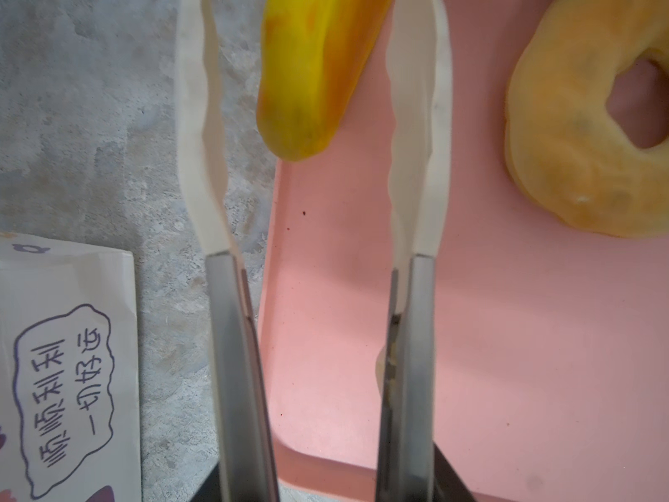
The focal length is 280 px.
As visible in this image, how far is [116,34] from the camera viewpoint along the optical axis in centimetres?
16.0

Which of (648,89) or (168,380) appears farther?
(168,380)

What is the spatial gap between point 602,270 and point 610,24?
9.8 centimetres

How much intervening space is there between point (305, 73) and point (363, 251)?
3.14 inches

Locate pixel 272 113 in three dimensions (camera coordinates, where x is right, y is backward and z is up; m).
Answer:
(-0.023, -0.108, 0.047)

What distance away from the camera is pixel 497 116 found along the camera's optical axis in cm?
14.1

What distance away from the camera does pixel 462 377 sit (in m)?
0.150

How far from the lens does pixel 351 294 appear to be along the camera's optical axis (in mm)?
152

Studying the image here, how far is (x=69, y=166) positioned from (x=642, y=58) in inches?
11.51

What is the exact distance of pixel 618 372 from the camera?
0.472 ft

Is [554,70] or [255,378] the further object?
[554,70]

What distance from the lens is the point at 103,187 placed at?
0.538 ft

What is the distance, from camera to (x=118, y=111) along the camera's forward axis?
161mm

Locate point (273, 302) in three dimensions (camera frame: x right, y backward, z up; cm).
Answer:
(-3.4, -15.3, -2.7)

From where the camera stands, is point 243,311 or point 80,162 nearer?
point 243,311

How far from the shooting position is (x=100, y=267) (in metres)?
0.139

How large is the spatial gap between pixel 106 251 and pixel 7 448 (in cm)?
8.3
